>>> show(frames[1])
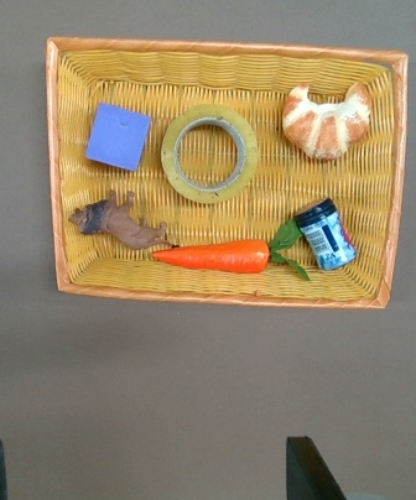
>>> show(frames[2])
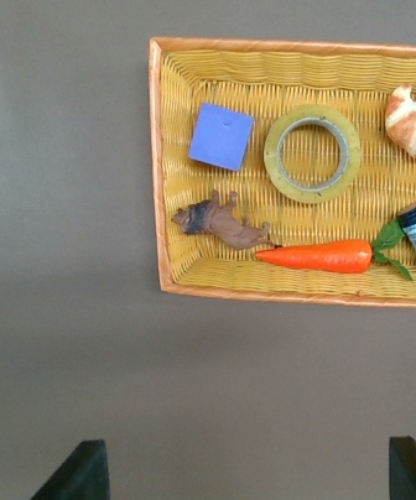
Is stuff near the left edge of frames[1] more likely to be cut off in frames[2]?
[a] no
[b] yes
[a] no
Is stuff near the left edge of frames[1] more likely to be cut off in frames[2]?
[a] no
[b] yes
[a] no
